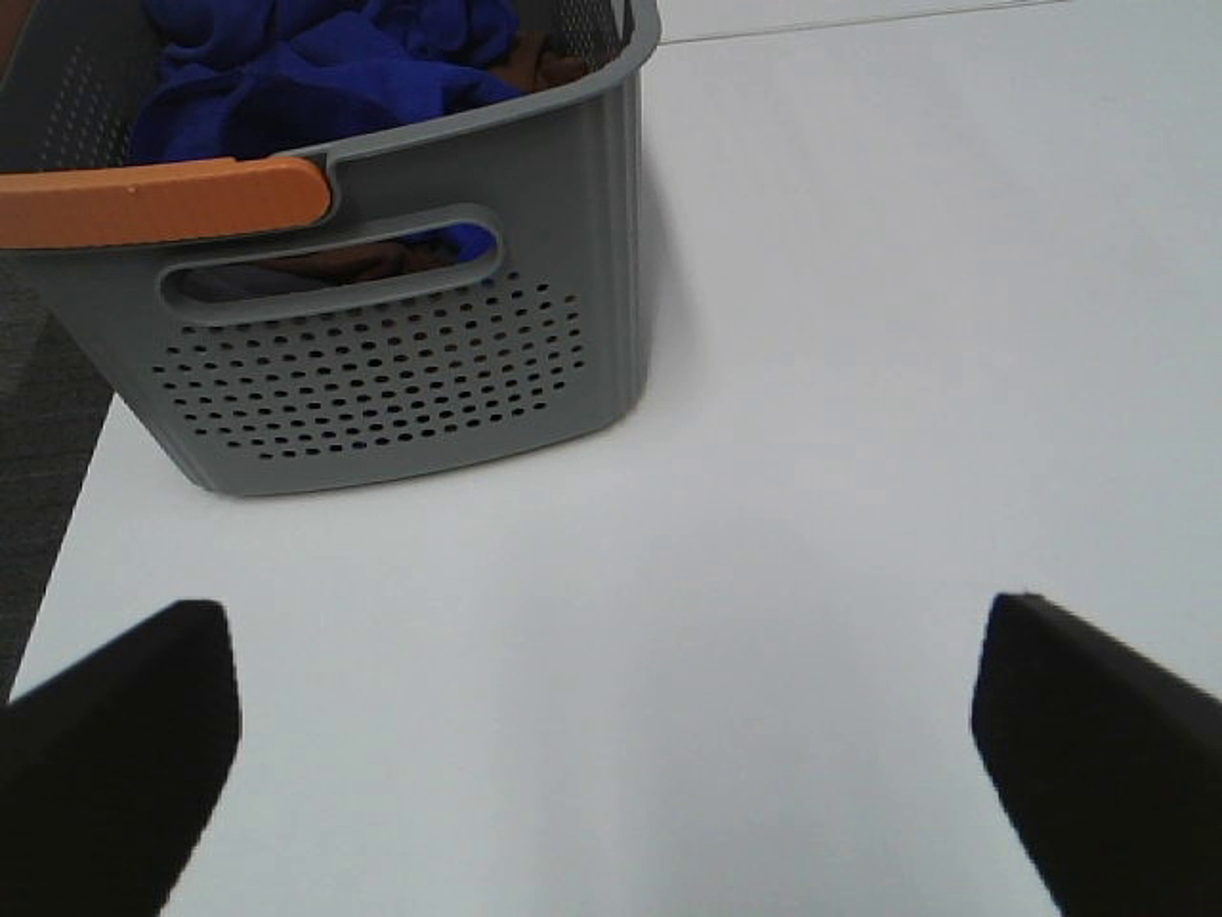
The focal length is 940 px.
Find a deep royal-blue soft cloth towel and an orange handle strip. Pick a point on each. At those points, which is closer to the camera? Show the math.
Deep royal-blue soft cloth towel: pixel (323, 65), depth ≈ 53.6 cm
Orange handle strip: pixel (165, 201), depth ≈ 29.8 cm
Comparison: 29.8 < 53.6
Answer: orange handle strip
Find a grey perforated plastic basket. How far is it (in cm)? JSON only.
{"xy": [401, 365], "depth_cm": 38.7}
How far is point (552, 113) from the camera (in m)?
0.312
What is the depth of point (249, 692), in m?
0.390
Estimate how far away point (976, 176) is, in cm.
57.0
